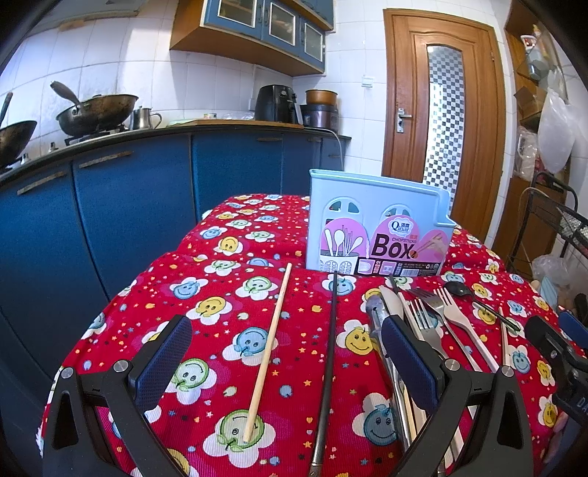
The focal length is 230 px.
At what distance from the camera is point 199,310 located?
0.19m

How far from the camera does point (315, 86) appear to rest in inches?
56.66

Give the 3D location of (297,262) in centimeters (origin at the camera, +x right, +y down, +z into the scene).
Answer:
(1.2, 1.5, 30.8)

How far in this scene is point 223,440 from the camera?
0.302 feet

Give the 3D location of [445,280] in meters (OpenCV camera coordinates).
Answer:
(0.200, 0.037, 0.238)

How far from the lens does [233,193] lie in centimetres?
83.1

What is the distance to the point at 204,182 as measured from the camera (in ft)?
2.31

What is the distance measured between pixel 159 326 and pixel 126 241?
0.52 meters

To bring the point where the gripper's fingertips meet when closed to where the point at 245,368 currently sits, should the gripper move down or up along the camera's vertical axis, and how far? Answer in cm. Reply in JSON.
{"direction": "down", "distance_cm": 4.7}

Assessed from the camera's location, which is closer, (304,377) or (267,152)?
(304,377)

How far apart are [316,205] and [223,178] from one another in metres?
0.63

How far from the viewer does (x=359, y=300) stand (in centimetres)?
21.2

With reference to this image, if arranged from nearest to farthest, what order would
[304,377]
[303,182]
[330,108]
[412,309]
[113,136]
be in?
[304,377]
[412,309]
[113,136]
[303,182]
[330,108]

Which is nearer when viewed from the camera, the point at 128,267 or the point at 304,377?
the point at 304,377

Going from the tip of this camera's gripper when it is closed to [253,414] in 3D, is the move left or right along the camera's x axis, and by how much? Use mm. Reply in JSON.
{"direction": "left", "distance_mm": 21}

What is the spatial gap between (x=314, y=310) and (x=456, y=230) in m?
0.43

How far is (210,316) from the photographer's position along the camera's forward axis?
0.19 metres

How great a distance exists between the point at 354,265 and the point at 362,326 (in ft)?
0.28

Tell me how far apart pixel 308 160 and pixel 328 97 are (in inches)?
22.98

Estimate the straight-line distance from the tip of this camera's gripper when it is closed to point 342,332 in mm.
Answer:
72

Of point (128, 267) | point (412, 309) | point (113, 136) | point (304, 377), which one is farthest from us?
point (128, 267)

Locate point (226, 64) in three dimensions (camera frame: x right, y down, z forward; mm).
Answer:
(-384, -1163, 1009)

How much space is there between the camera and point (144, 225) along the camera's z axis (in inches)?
22.57

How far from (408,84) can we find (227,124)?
1296mm

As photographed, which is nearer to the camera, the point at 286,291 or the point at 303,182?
the point at 286,291

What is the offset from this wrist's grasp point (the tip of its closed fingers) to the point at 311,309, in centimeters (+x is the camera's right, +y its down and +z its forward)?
(2.1, 1.8, 7.2)

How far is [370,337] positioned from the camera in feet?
0.56
